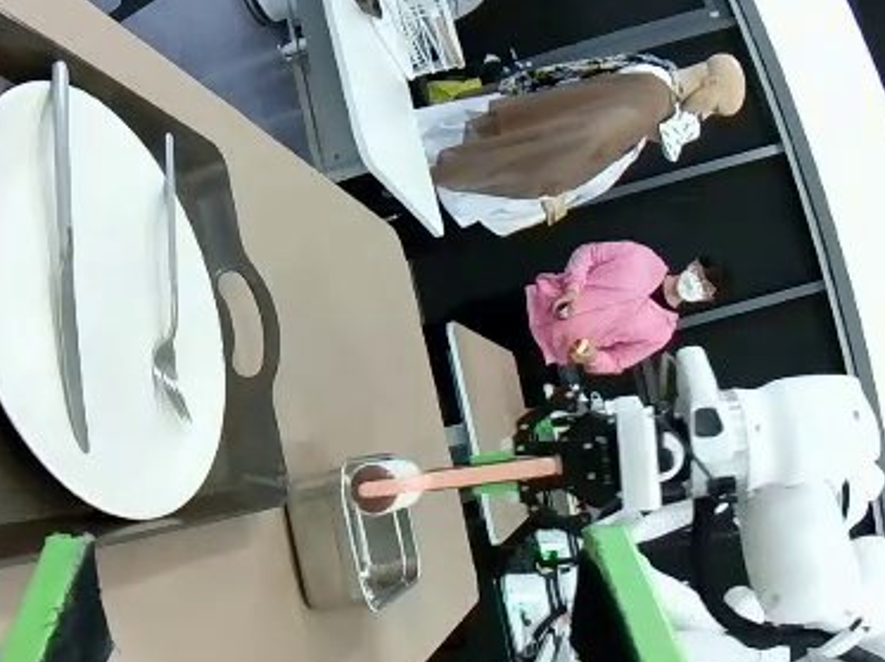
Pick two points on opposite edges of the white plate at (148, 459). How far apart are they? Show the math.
True size ≈ 24.8 cm
Edge pixels: (18, 89), (161, 517)
Size in the image = √((161 − 18)² + (517 − 89)²) = 451 px
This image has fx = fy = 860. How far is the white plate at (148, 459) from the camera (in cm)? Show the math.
Depth = focal length × true size / size in the image = 860 × 24.8 / 451 = 47.3 cm
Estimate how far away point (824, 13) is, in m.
3.86
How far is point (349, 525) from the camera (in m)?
0.65
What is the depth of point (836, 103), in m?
3.84
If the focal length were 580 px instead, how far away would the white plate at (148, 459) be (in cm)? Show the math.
Depth = focal length × true size / size in the image = 580 × 24.8 / 451 = 31.9 cm
